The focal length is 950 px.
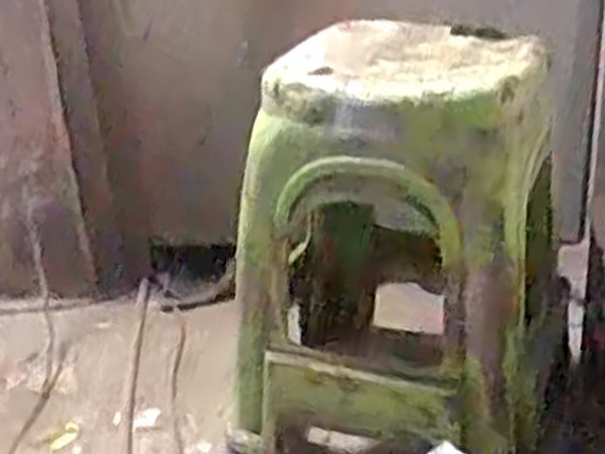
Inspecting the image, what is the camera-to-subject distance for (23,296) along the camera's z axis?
169.8cm

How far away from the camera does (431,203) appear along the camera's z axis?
1.051m

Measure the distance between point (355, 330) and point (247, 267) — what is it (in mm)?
182

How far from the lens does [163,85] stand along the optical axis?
5.079 ft

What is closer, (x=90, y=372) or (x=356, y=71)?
(x=356, y=71)

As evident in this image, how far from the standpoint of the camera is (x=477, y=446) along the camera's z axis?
1.119 m

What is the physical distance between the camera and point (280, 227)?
121.1 cm

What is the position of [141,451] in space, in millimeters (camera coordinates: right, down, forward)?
(-227, 318, 1312)

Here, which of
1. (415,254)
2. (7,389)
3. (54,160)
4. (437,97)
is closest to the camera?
(437,97)

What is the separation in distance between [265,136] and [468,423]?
41.9 centimetres

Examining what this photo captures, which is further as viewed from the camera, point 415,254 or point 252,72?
point 252,72

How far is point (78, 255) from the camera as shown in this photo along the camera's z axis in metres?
1.698

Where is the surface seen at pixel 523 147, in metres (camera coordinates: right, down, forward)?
(0.221, -0.078, 0.976)

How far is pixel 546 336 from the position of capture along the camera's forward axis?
107.0 cm

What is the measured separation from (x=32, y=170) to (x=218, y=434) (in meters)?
0.607

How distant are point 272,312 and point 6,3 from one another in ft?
2.304

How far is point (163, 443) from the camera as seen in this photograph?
132.1 centimetres

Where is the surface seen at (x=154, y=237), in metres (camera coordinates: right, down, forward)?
(-0.271, 0.019, 1.726)

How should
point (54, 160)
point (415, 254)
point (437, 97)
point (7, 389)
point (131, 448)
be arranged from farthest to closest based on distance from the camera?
point (54, 160), point (7, 389), point (131, 448), point (415, 254), point (437, 97)

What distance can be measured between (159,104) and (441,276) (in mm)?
653

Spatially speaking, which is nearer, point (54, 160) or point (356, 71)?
point (356, 71)

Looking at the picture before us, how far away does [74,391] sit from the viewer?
1476 millimetres

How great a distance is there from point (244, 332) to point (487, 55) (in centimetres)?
46.9
